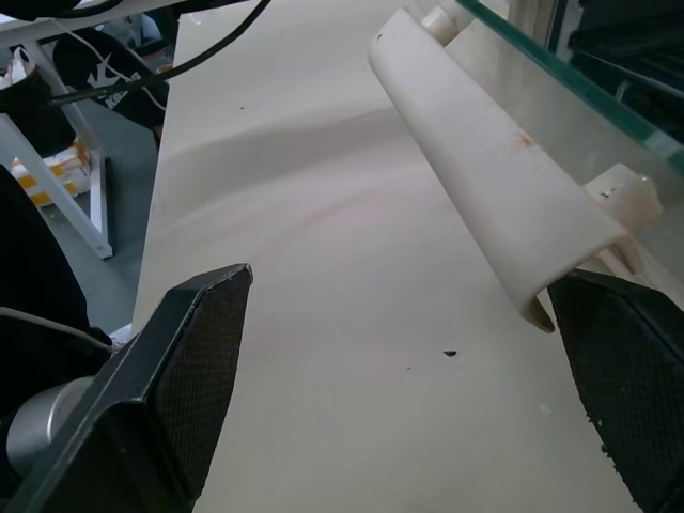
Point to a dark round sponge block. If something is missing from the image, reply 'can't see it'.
can't see it

